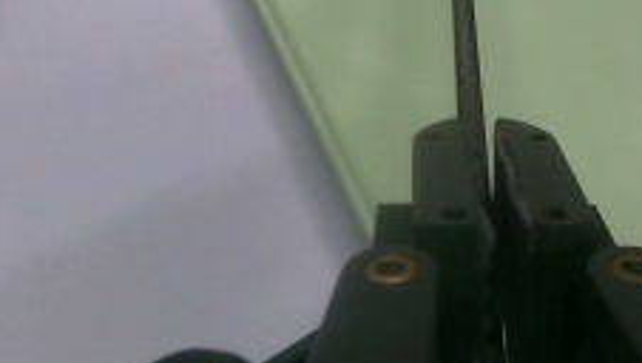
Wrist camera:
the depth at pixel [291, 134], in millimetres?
Approx. 175 millimetres.
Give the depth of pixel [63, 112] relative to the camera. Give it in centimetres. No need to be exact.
Approx. 17 centimetres.
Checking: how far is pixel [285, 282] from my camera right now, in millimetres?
Approx. 156 millimetres.
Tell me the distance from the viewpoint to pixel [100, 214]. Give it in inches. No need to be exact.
Approx. 6 inches.
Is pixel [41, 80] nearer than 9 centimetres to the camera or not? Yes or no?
No.
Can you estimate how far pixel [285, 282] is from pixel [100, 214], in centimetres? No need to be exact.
Approx. 5 centimetres.
